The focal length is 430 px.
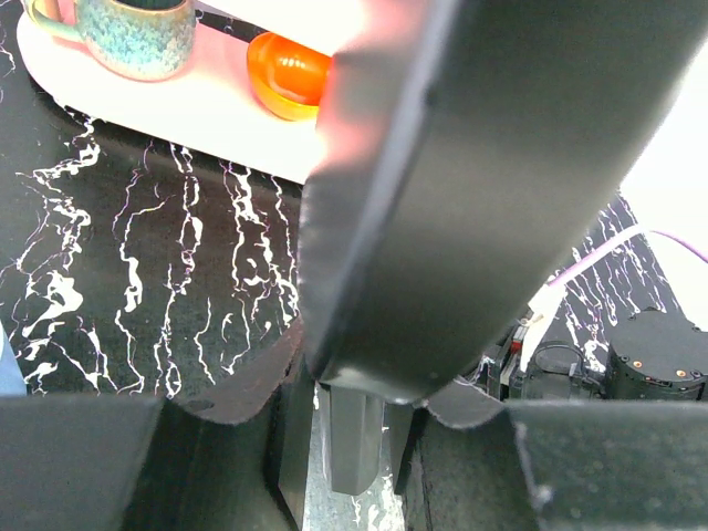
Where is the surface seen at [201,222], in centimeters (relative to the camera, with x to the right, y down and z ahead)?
(-15.6, -4.7, 43.6)

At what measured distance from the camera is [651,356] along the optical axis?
26.7 cm

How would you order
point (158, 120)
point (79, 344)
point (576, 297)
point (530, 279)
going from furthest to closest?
1. point (576, 297)
2. point (158, 120)
3. point (79, 344)
4. point (530, 279)

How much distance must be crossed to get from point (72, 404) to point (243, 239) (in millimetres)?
426

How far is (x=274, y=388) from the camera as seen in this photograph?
8.4 cm

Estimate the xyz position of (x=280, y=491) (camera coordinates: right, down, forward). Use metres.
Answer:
(-0.013, 0.039, 0.075)

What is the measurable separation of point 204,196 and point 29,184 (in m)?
0.151

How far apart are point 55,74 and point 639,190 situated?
94.4cm

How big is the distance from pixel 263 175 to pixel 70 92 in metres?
0.200

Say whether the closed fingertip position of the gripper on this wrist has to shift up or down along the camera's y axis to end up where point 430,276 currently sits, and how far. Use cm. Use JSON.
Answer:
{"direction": "up", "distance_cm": 1.8}

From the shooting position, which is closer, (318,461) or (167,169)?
(318,461)

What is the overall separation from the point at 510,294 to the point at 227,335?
372 mm

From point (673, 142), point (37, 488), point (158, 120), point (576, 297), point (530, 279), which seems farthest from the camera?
point (673, 142)

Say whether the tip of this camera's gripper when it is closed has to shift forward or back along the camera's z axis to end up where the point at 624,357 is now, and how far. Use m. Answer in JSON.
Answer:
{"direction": "forward", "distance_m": 0.122}

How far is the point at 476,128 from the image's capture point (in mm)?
45

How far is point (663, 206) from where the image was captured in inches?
31.44

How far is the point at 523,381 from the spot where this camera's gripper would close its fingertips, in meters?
0.242

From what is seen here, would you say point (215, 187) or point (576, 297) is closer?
point (215, 187)

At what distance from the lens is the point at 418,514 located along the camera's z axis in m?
0.073

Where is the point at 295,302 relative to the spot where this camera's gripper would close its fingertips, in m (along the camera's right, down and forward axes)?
(-0.059, 0.014, 0.291)

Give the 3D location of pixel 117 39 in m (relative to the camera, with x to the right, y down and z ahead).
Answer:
(-0.218, -0.211, 0.391)

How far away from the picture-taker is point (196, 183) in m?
0.454

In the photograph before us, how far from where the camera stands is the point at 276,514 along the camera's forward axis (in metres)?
0.077

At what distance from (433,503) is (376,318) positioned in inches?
1.24

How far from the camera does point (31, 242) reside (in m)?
0.365

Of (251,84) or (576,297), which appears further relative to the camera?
(576,297)

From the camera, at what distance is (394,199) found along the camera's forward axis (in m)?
0.050
